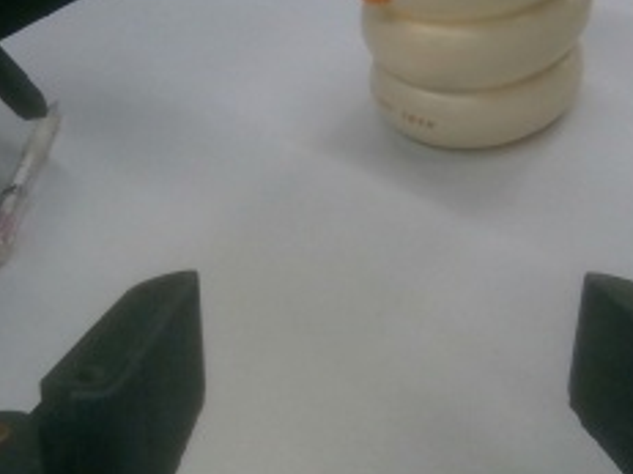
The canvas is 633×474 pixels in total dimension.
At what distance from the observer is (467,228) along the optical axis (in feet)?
0.828

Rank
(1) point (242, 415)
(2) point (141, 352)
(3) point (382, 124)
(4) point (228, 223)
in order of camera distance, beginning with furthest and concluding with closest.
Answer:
1. (3) point (382, 124)
2. (4) point (228, 223)
3. (1) point (242, 415)
4. (2) point (141, 352)

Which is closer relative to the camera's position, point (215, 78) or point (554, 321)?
point (554, 321)

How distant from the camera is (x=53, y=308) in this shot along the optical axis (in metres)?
0.268

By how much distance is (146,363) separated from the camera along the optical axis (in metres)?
0.074

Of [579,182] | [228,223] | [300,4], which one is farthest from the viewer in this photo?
[300,4]

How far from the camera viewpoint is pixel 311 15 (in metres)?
0.416

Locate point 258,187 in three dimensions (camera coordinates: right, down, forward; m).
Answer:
(-0.028, -0.024, 0.298)

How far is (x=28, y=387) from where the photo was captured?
239 millimetres

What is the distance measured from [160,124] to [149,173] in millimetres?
46

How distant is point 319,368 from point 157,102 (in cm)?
22.6

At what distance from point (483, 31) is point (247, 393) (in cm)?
16.8

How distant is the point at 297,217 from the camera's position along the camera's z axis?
10.93 inches

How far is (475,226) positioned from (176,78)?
0.758 ft

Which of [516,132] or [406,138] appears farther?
[406,138]

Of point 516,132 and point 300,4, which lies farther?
point 300,4

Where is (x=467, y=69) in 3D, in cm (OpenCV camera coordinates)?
(6.3, -6.9, 24.9)

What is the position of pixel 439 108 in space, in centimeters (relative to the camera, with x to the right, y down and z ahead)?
(5.5, -5.7, 26.7)

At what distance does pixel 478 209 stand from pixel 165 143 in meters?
0.180

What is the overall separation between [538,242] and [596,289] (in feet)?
0.508

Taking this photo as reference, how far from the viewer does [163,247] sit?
281 millimetres

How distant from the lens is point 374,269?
24.6 cm

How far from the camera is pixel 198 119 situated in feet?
1.154
